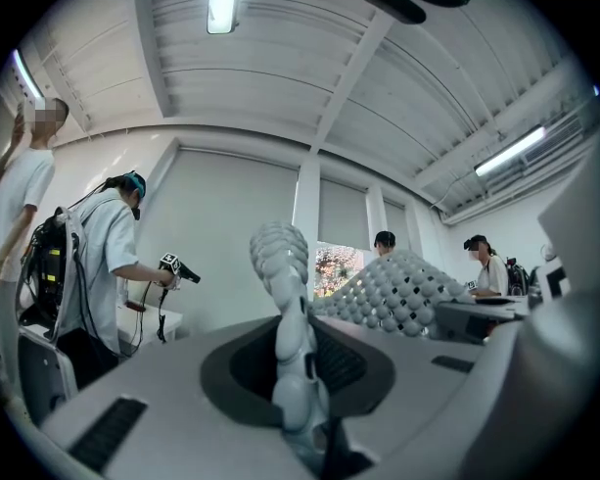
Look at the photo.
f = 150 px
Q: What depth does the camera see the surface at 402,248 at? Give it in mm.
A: That's 1888 millimetres.
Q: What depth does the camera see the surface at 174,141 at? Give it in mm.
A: That's 1176 millimetres.
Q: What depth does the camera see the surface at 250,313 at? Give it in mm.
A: That's 1124 millimetres.
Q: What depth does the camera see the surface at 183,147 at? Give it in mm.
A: That's 1298 millimetres.
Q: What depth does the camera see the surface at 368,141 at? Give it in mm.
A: That's 1502 millimetres.
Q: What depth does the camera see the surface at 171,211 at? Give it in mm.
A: That's 1128 millimetres.
